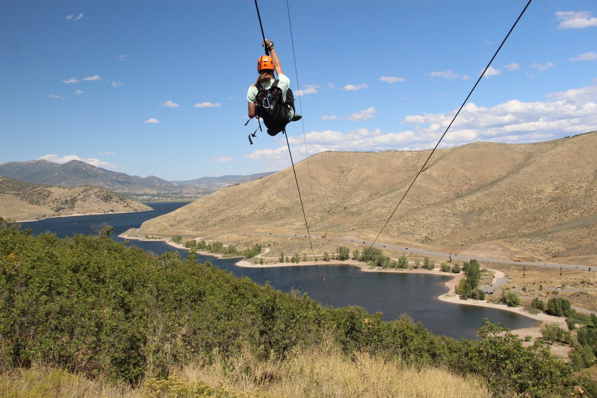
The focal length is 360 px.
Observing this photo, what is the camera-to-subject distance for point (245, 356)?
761cm

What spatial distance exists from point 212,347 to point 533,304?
40988 millimetres

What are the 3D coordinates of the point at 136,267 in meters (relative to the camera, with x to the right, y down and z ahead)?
(-10.71, 4.56, 23.67)

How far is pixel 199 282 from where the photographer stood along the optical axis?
23391 millimetres

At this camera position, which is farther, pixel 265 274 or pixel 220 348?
pixel 265 274

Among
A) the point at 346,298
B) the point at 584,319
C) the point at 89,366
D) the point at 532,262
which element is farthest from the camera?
the point at 532,262

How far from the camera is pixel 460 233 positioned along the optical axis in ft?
229

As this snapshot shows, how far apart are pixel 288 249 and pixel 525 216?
45052 mm

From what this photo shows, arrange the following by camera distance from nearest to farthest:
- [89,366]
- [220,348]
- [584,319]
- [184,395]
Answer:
[184,395] < [89,366] < [220,348] < [584,319]

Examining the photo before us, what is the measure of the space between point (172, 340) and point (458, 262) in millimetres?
56695

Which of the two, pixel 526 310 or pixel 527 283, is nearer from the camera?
pixel 526 310

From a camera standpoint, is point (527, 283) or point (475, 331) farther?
point (527, 283)

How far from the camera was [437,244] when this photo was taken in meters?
68.2

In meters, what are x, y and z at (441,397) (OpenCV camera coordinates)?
(2.26, 3.14, 5.67)

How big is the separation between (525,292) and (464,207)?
37.4 metres

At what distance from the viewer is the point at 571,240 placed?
2136 inches

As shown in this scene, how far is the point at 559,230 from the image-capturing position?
190ft

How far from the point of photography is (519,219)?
66.6 metres

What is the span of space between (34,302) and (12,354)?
288 centimetres

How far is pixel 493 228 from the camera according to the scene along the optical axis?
6700cm

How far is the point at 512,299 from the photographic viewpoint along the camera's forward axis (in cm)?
4022

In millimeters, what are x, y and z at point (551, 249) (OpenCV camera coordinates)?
(38761, 7736, 54688)

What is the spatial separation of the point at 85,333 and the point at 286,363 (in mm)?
5130
